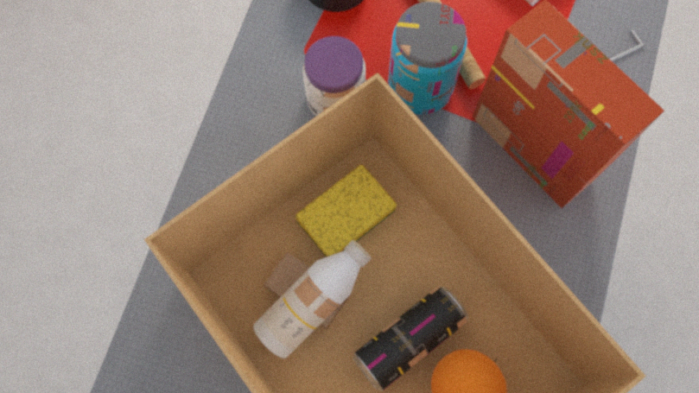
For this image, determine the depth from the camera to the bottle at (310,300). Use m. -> 0.763 metres
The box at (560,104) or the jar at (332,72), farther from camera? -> the jar
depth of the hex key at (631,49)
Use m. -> 0.934 metres
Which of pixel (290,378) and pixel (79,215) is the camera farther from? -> pixel (79,215)
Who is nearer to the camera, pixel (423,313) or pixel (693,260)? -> pixel (423,313)
